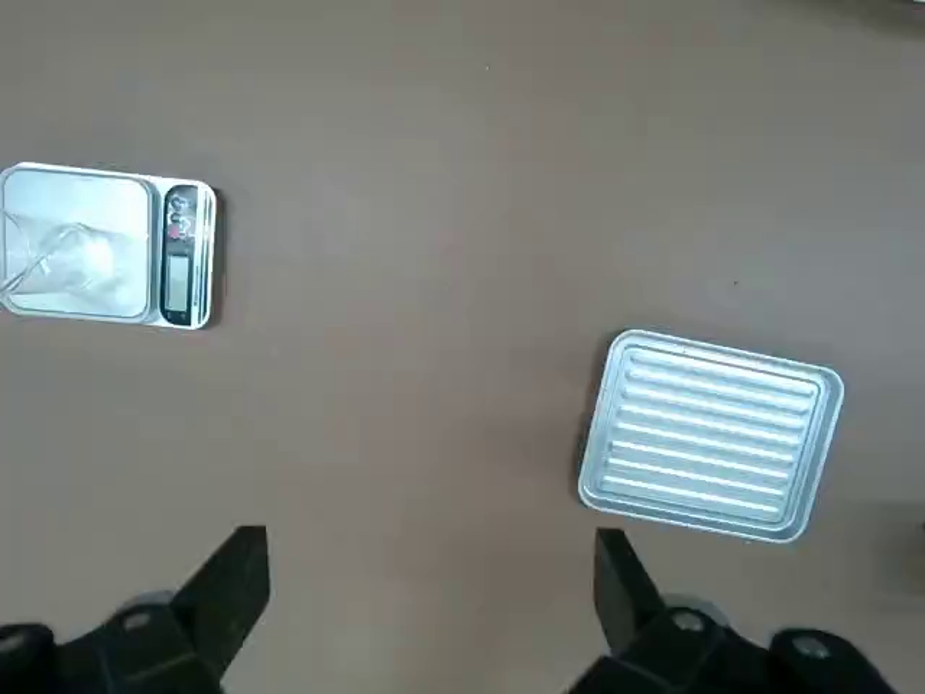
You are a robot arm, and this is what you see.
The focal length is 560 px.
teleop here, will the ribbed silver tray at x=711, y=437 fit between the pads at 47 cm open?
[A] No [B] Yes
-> [B]
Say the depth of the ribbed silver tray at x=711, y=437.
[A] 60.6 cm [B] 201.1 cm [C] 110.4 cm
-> [A]
